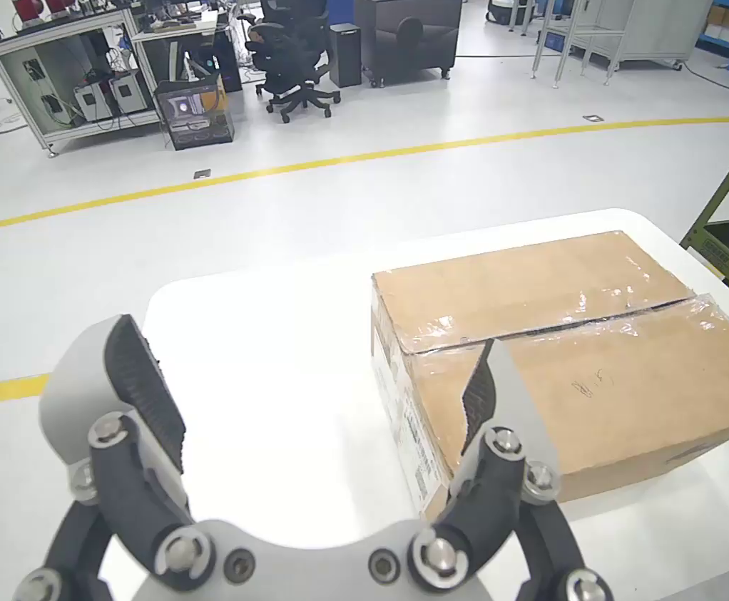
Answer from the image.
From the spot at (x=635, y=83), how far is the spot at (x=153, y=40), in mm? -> The distance from the spot at (x=635, y=83) to the spot at (x=153, y=40) is 4256mm.
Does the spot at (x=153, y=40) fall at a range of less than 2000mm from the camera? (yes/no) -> No
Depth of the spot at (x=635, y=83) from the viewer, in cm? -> The spot at (x=635, y=83) is at a depth of 346.6cm.
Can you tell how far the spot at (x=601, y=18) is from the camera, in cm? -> The spot at (x=601, y=18) is at a depth of 334.8cm.
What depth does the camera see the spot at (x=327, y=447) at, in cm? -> The camera sees the spot at (x=327, y=447) at a depth of 40.4cm.
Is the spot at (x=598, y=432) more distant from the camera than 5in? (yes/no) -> Yes
